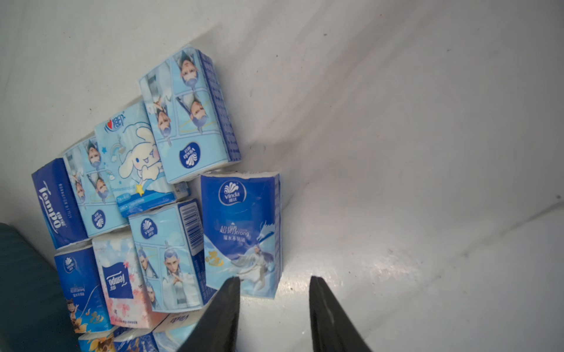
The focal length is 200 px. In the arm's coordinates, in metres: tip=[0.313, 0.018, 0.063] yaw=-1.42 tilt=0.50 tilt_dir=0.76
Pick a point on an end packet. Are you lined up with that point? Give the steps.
End packet: at (243, 234)
Spot straight below the gripper: (295, 246)
Offset right in the image ~ -0.022 m
Offset up in the image ~ 0.019 m
Image right, in the arm's axes = (cos(yaw), sin(yaw)) = (cos(-1.42), sin(-1.42)) = (0.150, -0.989)
Image up, in the arm's axes = (-sin(yaw), cos(yaw)) = (0.989, 0.150)
Move = offset right * image right + offset up * image up = -0.022 * (0.150, -0.989) + 0.019 * (0.989, 0.150) = (0.015, 0.025) m
Goal = tip + move = (0.313, 0.018) + (0.015, 0.025) = (0.328, 0.043) m
Distance to move = sqrt(0.015**2 + 0.025**2) = 0.029 m
Lined up (within 0.02 m)? 0.029 >= 0.02, so no
